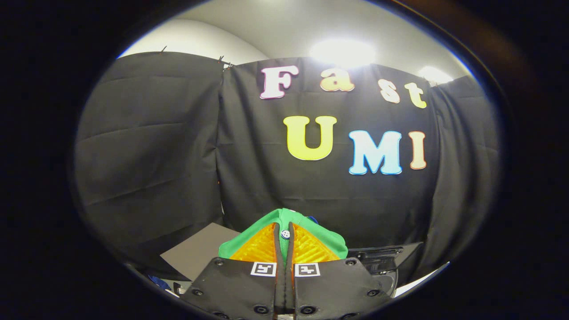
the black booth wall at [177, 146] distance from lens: 64cm.
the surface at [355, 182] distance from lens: 83cm.
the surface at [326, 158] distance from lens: 86cm.
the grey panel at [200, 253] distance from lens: 31cm.
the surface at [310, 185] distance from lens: 89cm.
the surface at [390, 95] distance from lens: 71cm.
